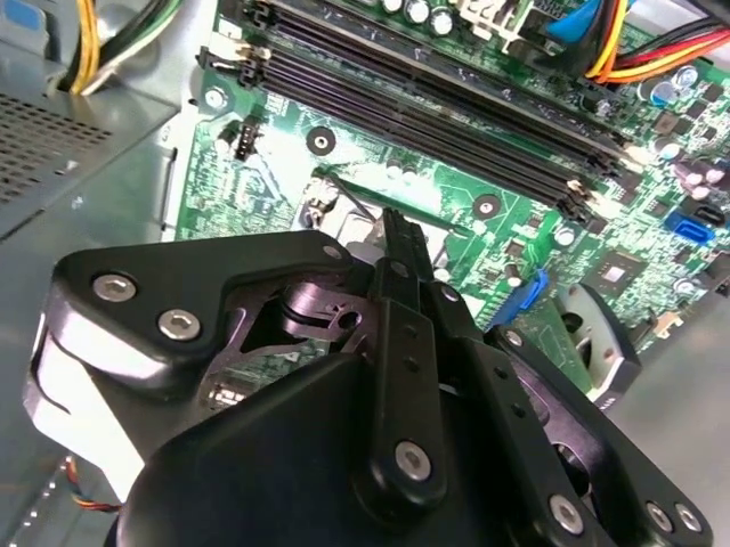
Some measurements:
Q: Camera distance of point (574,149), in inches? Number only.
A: 6.8
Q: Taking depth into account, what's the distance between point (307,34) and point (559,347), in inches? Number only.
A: 5.8
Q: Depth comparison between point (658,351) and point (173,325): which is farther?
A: point (658,351)
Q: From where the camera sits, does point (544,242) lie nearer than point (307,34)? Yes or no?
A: No
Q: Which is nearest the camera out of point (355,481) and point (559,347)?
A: point (355,481)
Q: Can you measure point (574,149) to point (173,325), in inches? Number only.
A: 6.4
